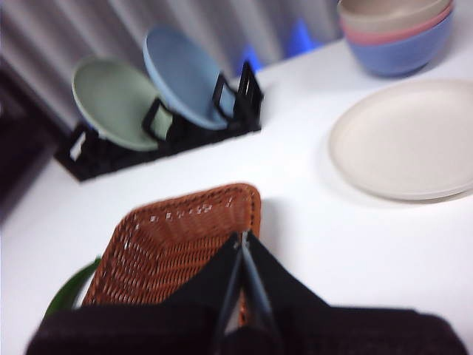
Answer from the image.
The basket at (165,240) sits 33.9 centimetres from the gripper's fingertips.
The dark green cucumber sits 43.2 centimetres from the gripper's fingertips.
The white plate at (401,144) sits 35.0 centimetres from the gripper's fingertips.
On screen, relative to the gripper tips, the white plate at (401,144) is higher.
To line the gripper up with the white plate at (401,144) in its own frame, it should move 19.3 centimetres right and 3.9 centimetres down.
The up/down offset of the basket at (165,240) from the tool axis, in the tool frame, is 16.7 centimetres down.
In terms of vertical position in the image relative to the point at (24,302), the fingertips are further up.
